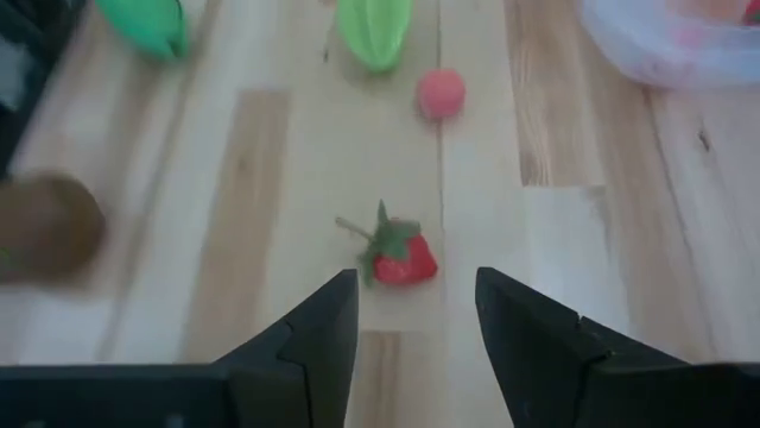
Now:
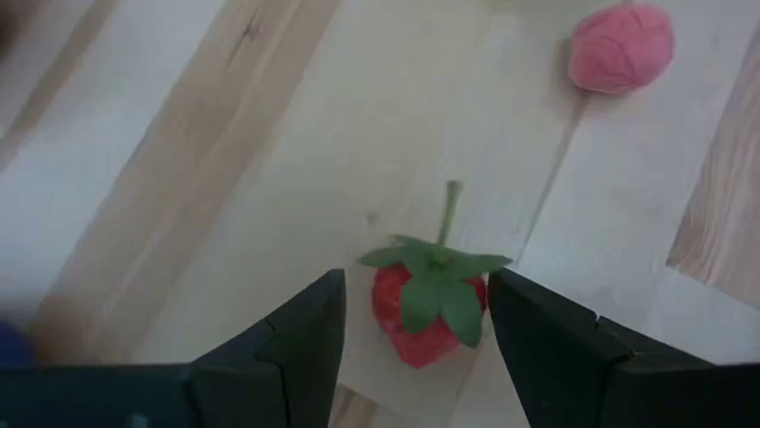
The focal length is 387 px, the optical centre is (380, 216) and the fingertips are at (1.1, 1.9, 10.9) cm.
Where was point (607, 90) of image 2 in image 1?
[448, 113]
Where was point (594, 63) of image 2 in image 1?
[432, 104]
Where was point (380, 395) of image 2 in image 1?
[400, 325]
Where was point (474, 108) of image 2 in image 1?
[382, 151]
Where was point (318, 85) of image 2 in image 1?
[292, 176]
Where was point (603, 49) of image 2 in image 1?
[432, 96]
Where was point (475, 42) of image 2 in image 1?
[367, 118]
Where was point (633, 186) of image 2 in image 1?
[485, 154]
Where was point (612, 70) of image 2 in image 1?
[444, 104]
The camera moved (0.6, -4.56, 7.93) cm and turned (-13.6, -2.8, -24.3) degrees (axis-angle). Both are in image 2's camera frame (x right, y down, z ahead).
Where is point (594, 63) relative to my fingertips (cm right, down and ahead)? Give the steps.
In image 1: (432, 104)
Lens distortion: small
With the camera's turn undone = (432, 104) rotated by (13.6, 2.8, 24.3) degrees = (524, 37)
Parallax in x = 524 - 594 = -70 px
Pixels from centre = 524 - 380 = 144 px
Depth = (focal length * move right - pixels from centre * move ahead) / parallax = (387 * 0.6 - 144 * 7.93) / (-70) = (232.2 - 1141.92) / (-70) = -909.72 / (-70) = 13.0 cm
Right of the camera = (x - centre x) * depth / focal length = (594 - 380) * 13.0 / 387 = 7.2 cm
Down from the camera = (y - centre y) * depth / focal length = (63 - 216) * 13.0 / 387 = -5.1 cm
From the fingertips = (right, down, depth) - fingertips = (7.2, -5.1, 13.0) - (1.1, 1.9, 10.9) = (6.1, -7.0, 2.1) cm
Between the fingers? no
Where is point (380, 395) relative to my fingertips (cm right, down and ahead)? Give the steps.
In image 1: (400, 325)
Lens distortion: small
With the camera's turn undone = (400, 325) rotated by (13.6, 2.8, 24.3) degrees = (391, 236)
Parallax in y = 236 - 395 = -159 px
Pixels from centre = 236 - 216 = 20 px
Depth = (focal length * move down - pixels from centre * move ahead) / parallax = (387 * (-4.56) - 20 * 7.93) / (-159) = (-1764.72 - 158.6) / (-159) = -1923.32 / (-159) = 12.1 cm
Right of the camera = (x - centre x) * depth / focal length = (380 - 380) * 12.1 / 387 = 0.0 cm
Down from the camera = (y - centre y) * depth / focal length = (395 - 216) * 12.1 / 387 = 5.6 cm
From the fingertips = (right, down, depth) - fingertips = (0.0, 5.6, 12.1) - (1.1, 1.9, 10.9) = (-1.1, 3.7, 1.2) cm
Between the fingers? no
